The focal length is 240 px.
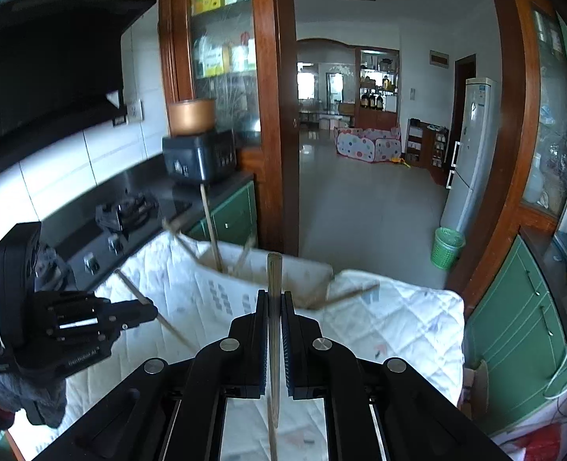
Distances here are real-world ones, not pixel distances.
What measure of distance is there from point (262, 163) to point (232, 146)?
18.1 centimetres

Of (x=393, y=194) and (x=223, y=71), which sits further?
(x=393, y=194)

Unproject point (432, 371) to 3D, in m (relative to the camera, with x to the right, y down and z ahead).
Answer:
(0.254, 0.230, 0.297)

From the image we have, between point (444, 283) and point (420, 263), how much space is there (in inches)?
10.30

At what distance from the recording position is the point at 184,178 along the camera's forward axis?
3.135 ft

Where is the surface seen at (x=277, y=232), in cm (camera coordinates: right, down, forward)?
(-3.5, 1.0, 130.5)

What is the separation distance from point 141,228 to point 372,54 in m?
4.831

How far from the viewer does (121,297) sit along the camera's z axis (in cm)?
44.4

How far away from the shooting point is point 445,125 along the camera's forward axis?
123.44 inches

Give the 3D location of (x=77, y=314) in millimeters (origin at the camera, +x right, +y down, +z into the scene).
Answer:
(-193, 78, 157)

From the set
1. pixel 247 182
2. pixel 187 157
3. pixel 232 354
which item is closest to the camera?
pixel 232 354

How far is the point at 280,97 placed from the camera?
93.2cm

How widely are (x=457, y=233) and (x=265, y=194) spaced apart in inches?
59.17

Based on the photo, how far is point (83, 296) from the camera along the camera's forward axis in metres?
0.177

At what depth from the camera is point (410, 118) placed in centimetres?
340.1

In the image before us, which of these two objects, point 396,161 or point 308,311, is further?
point 396,161

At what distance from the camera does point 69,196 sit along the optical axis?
71.3cm

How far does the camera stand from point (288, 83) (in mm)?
971

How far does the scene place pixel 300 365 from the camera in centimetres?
7.2

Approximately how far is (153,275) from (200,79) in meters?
1.037

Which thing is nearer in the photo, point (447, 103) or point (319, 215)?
point (319, 215)

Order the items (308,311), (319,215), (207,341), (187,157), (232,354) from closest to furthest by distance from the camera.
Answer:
(232,354), (308,311), (207,341), (187,157), (319,215)

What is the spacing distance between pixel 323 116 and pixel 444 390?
5069 mm
